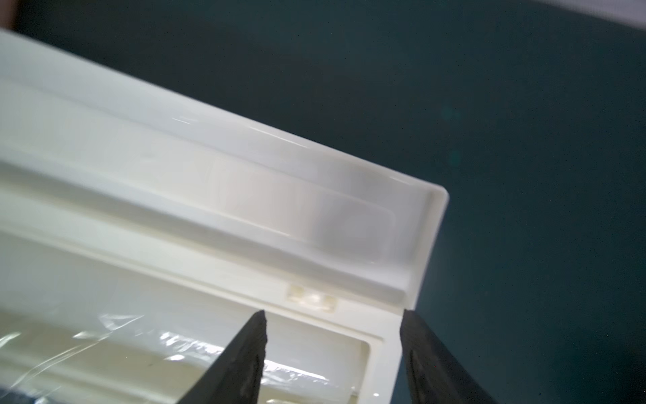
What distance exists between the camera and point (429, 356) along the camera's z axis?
7.1 centimetres

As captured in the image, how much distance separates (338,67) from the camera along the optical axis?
0.22 meters

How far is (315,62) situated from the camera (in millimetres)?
220

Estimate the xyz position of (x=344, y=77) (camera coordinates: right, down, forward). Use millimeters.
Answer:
(21, -112, 222)

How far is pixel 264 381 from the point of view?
20.2cm

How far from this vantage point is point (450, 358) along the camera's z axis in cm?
7.6

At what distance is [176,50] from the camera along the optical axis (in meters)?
0.21

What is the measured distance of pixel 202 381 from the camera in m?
0.06

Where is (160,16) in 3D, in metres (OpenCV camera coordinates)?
(-0.152, -0.160, 0.211)

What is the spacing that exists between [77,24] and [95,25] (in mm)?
15

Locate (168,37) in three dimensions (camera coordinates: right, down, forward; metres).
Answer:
(-0.143, -0.140, 0.208)

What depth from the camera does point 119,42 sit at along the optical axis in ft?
0.66

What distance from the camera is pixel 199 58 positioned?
207mm

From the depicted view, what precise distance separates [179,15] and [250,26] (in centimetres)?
6.6
